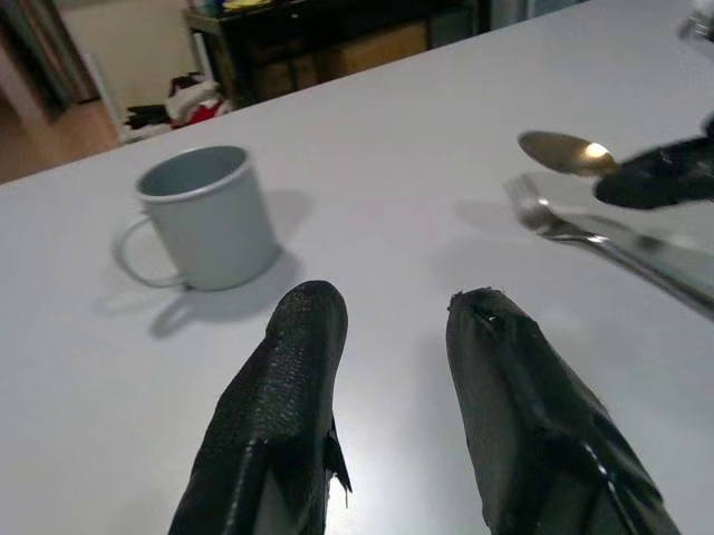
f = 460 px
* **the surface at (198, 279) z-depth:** 12.3 inches
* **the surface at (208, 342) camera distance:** 11.0 inches
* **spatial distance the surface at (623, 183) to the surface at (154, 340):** 11.4 inches
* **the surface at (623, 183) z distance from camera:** 9.6 inches
